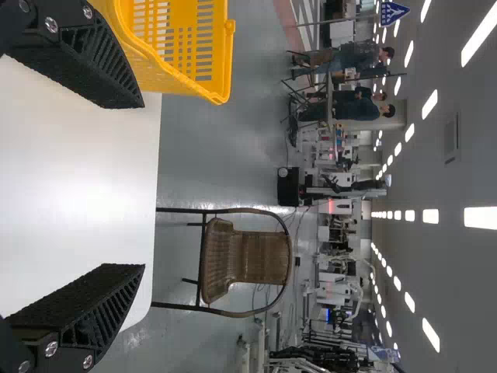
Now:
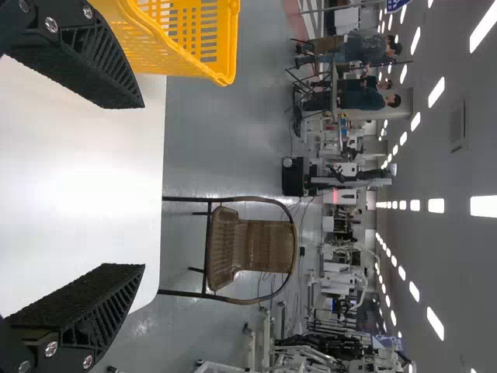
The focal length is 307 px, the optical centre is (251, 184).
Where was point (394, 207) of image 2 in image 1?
[389, 217]
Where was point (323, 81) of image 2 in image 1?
[319, 92]
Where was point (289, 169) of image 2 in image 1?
[284, 178]
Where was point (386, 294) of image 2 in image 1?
[381, 305]
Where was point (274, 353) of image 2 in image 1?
[269, 366]
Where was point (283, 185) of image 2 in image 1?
[278, 195]
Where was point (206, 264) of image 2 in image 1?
[200, 276]
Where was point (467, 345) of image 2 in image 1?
[462, 357]
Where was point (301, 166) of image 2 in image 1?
[297, 176]
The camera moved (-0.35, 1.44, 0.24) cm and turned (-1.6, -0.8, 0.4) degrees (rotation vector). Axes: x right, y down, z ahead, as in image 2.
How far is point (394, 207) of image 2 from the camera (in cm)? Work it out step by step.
Match in image 1: (389, 217)
Lens distortion: small
Without the rotation = (389, 217) rotated by (1.6, 0.8, -0.4) degrees = (394, 208)
Disparity in y = 208 - 207 = 1 px, too small to triangulate
Depth by eye ≈ 846.2 cm
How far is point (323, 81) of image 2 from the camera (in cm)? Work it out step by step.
Match in image 1: (319, 92)
Lens distortion: small
Without the rotation = (319, 92) rotated by (1.6, 0.8, -0.4) degrees = (323, 82)
Disparity in y = 82 - 81 = 1 px, too small to triangulate
Depth by eye ≈ 559.7 cm
